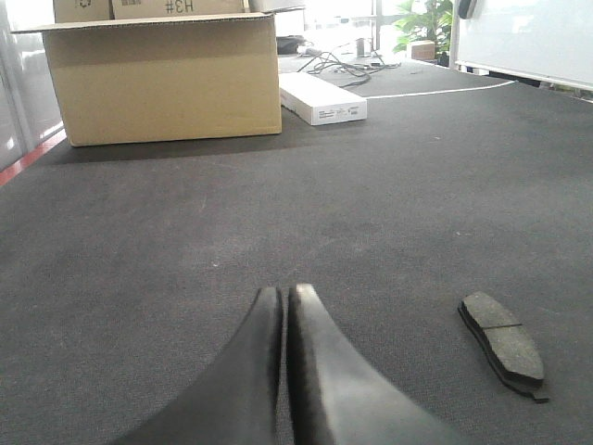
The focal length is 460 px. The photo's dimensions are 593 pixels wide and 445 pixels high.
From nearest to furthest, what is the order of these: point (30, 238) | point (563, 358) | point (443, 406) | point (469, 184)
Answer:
point (443, 406), point (563, 358), point (30, 238), point (469, 184)

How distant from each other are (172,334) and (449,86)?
130.5 cm

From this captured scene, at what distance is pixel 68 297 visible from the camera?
0.468 meters

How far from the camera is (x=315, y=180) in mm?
733

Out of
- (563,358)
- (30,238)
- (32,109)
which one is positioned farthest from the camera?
(32,109)

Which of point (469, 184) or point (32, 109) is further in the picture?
point (32, 109)

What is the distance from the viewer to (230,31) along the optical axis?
923 millimetres

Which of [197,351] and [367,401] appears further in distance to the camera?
[197,351]

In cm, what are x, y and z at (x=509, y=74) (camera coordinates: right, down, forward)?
(77.5, -43.9, 156.5)

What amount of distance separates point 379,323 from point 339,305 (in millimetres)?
42

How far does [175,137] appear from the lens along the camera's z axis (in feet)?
3.307

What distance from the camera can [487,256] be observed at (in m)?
0.486

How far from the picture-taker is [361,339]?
1.240ft

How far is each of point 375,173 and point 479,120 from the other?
427 millimetres

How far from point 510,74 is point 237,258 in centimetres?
142.0

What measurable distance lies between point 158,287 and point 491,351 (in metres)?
0.312

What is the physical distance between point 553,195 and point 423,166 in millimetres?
199

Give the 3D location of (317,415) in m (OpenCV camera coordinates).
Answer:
(0.005, 0.033, 0.070)

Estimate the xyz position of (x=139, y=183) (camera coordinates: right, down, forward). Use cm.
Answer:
(-24.4, -3.4, 77.9)

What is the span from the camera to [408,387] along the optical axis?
0.330 metres

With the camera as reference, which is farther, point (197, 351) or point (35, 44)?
point (35, 44)

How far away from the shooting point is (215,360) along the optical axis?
89 mm

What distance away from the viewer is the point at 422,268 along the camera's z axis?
1.548 feet
